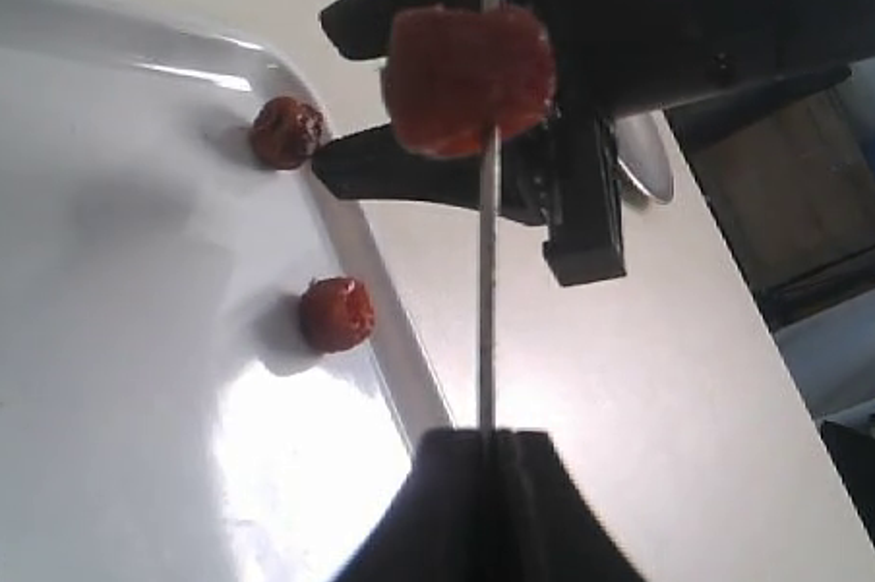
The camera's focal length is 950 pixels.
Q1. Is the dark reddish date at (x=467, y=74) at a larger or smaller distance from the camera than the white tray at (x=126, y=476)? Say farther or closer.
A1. closer

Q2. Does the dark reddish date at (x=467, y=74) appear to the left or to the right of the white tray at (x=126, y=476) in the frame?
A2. right

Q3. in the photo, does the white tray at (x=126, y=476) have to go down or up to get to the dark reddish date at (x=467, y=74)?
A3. up

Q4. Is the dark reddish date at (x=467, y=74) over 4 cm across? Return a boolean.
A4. false

